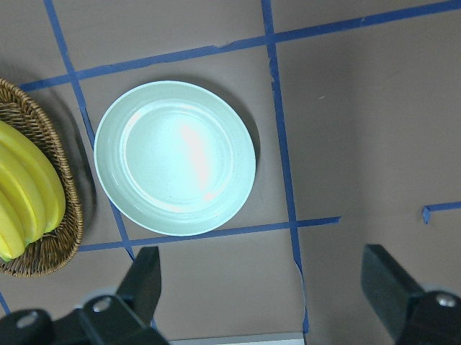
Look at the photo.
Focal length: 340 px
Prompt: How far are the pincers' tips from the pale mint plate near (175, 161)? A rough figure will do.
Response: 11 inches

